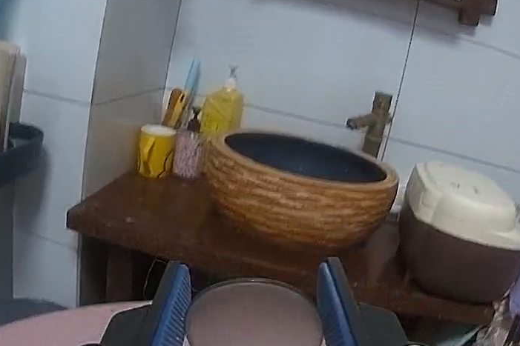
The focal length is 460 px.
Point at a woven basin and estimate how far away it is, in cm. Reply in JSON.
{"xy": [288, 188], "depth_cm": 74.1}
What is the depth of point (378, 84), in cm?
110.7
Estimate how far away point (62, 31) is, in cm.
77.1
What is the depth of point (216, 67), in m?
1.151
